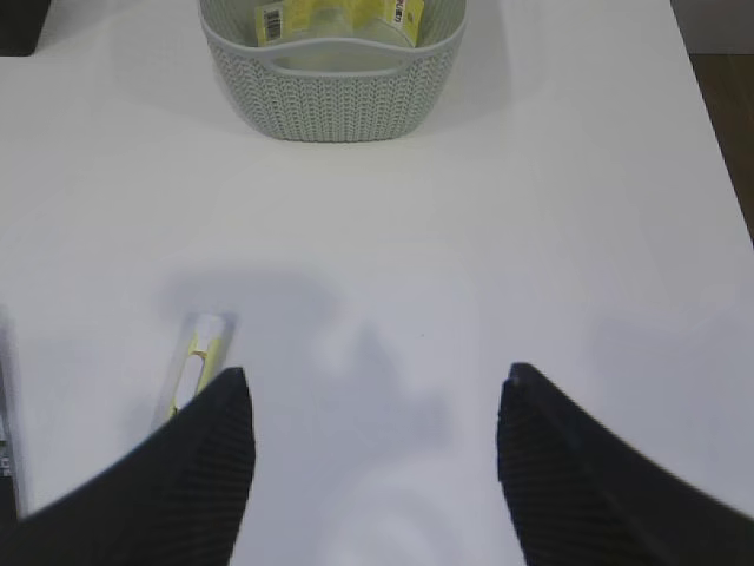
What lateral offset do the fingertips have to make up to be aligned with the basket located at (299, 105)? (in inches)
Left 1.5 inches.
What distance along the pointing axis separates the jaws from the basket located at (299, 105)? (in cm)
Around 24.8 centimetres.
